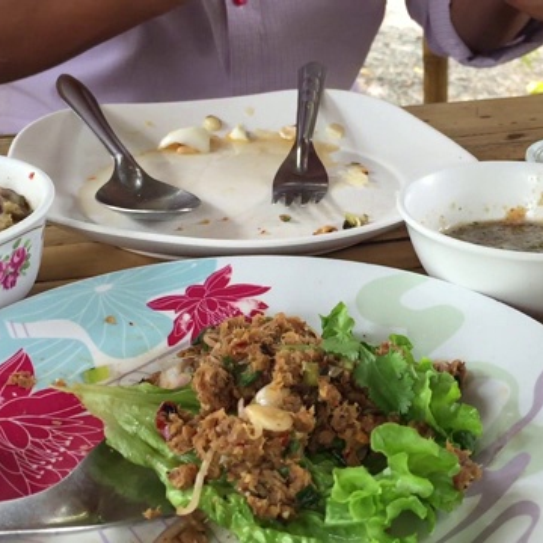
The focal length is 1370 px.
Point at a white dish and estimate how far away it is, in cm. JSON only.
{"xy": [240, 171], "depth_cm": 74.2}
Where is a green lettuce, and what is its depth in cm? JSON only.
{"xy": [403, 380], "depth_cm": 52.9}
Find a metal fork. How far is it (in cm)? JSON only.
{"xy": [303, 154], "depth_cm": 73.4}
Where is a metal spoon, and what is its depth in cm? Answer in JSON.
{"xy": [125, 166], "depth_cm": 71.2}
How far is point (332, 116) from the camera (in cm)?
80.2
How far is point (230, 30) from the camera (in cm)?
88.5
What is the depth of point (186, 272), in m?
0.617
